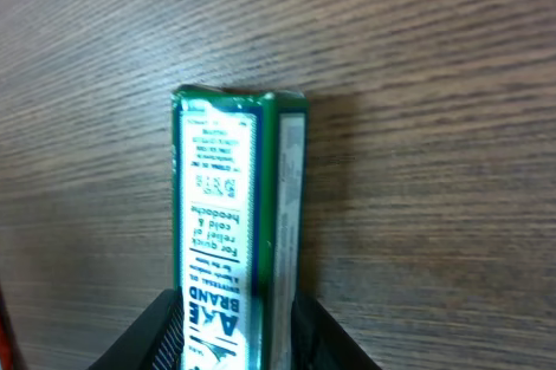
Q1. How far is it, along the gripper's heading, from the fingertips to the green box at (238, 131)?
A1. 0.007 metres

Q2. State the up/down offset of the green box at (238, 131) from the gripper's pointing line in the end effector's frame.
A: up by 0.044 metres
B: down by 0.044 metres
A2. A

